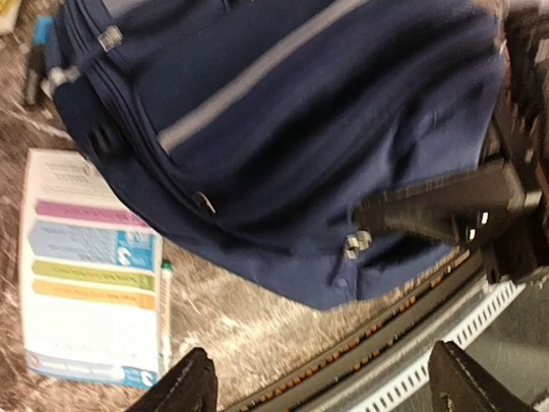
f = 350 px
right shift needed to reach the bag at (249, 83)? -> No
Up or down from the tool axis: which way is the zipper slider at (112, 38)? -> Up
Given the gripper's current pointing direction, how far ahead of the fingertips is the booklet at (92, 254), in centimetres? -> About 16.2 cm
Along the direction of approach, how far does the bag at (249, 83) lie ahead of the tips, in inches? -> About 5.0 in
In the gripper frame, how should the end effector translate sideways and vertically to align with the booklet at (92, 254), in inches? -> Left 8.5 in; down 3.6 in
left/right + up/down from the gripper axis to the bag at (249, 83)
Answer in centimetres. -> Left 4.0 cm; up 6.0 cm
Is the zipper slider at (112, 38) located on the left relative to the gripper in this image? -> Yes
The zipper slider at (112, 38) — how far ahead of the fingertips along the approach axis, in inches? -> About 7.7 in
